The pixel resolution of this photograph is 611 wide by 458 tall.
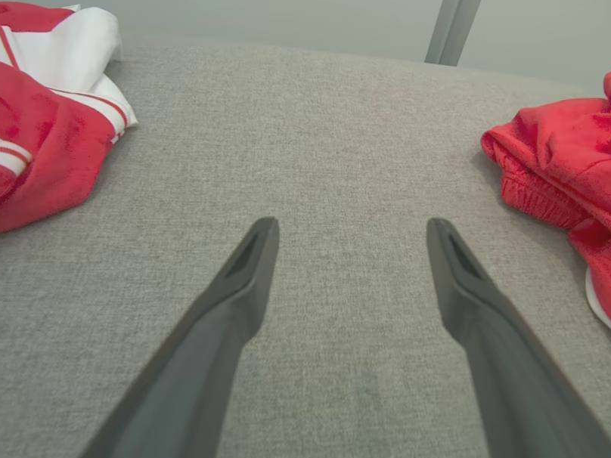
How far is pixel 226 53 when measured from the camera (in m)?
0.343

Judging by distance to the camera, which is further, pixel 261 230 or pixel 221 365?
pixel 261 230

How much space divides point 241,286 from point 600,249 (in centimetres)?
19.1

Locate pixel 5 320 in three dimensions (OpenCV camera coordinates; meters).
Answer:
(-0.115, 0.035, 0.152)

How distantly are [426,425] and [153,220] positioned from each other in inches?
5.99

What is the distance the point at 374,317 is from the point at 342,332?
17 millimetres

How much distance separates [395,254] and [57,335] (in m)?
0.148

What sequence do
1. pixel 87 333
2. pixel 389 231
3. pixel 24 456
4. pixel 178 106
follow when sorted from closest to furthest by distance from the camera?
pixel 24 456
pixel 87 333
pixel 389 231
pixel 178 106

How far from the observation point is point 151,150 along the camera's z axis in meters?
0.224

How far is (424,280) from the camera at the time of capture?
17.6 cm

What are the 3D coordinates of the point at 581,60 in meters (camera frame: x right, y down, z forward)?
(0.573, -0.351, 0.679)

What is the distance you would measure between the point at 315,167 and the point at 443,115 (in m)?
0.134

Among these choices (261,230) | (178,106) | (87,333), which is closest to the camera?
(261,230)

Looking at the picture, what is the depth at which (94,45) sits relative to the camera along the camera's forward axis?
0.831 feet

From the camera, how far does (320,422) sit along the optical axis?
0.137 metres

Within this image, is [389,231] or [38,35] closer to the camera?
[389,231]

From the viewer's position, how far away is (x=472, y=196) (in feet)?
0.716

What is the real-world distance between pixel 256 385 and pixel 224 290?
3.06 inches

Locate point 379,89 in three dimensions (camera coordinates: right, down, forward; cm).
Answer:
(6.6, -12.2, 31.1)

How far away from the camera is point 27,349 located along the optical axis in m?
0.145

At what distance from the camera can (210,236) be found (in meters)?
0.185

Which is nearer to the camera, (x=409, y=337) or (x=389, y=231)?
(x=409, y=337)

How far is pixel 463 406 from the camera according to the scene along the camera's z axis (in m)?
0.143
